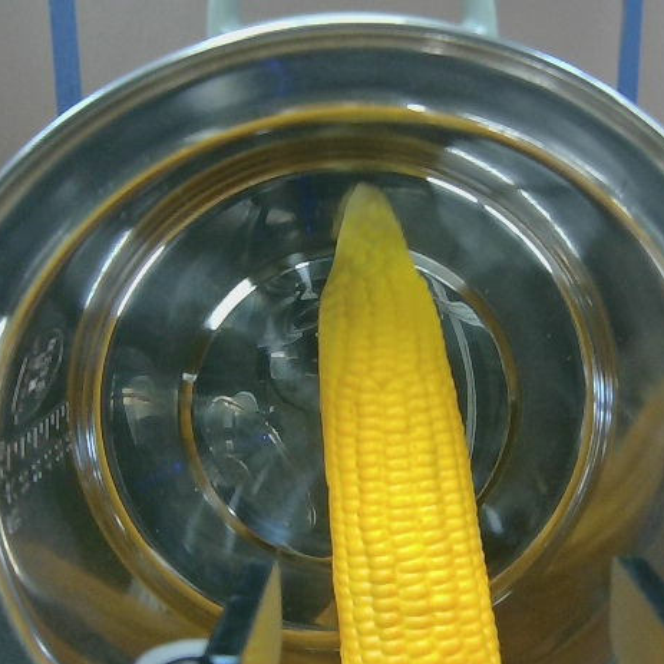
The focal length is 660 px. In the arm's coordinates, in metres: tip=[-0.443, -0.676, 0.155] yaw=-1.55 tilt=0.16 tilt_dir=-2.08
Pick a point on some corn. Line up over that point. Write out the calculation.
Corn: pixel (393, 432)
Spot straight below the gripper: (411, 511)
Gap right in the picture ≈ -0.004 m
Gap up in the picture ≈ 0.023 m
Picture right, in the arm's axes = (cos(yaw), sin(yaw)) = (cos(-1.55), sin(-1.55)) = (0.021, -1.000)
Picture up, in the arm's axes = (-sin(yaw), cos(yaw)) = (1.000, 0.021)
Move = gap right × picture right + gap up × picture up = -0.004 × (0.021, -1.000) + 0.023 × (1.000, 0.021) = (0.023, 0.004) m
Target = tip + move = (-0.443, -0.676) + (0.023, 0.004) = (-0.420, -0.672) m
Distance to move = √(0.023² + 0.004²) = 0.023 m
Lined up to begin with (within 0.02 m)? 0.023 ≥ 0.02, so no
